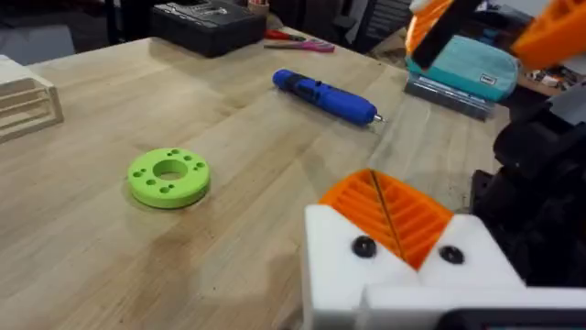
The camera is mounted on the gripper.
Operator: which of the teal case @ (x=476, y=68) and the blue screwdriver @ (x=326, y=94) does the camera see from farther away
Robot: I'd go with the teal case.
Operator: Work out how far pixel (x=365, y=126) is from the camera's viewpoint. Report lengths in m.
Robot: 0.609 m, roughly.
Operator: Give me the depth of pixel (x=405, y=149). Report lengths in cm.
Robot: Maybe 56.8 cm.
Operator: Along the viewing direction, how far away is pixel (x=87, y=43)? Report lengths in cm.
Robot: Around 260.7 cm.
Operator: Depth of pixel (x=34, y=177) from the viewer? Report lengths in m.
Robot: Maybe 0.359 m.
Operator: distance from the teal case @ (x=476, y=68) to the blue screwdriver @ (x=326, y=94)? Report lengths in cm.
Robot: Around 38.9 cm.
